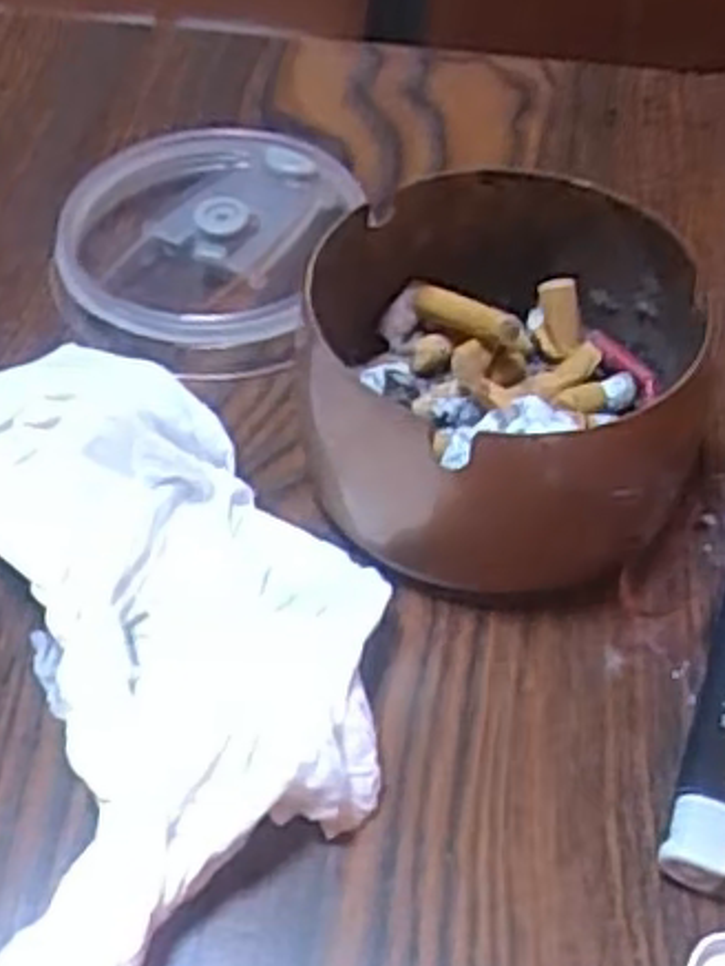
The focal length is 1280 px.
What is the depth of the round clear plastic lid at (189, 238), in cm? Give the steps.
Opposite edges: (64, 202), (364, 202)
Physical size: about 7.8 cm
Size in the image = 364 - 64 = 300 px
Distance from the camera = focal length * physical size / size in the image = 1280 * 7.8 / 300 = 33.3 cm
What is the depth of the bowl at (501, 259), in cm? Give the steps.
Opposite edges: (498, 168), (498, 599)
Physical size: about 9.5 cm
Size in the image = 599 - 168 = 431 px
Distance from the camera = focal length * physical size / size in the image = 1280 * 9.5 / 431 = 28.2 cm
